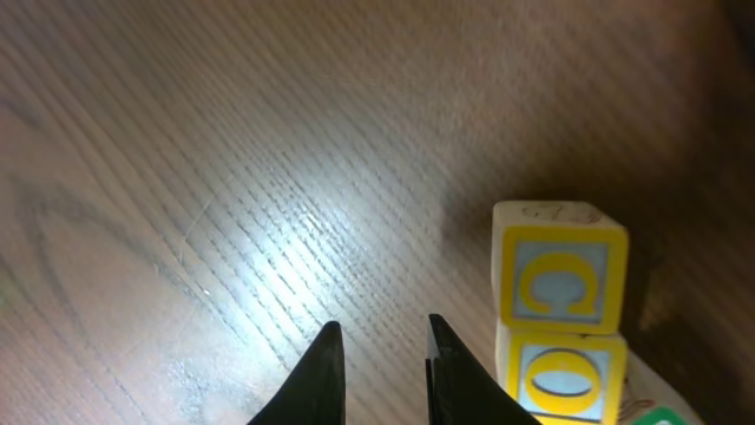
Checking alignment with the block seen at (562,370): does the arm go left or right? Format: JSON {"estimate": "right"}
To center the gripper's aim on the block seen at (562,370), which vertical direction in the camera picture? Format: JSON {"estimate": "down"}
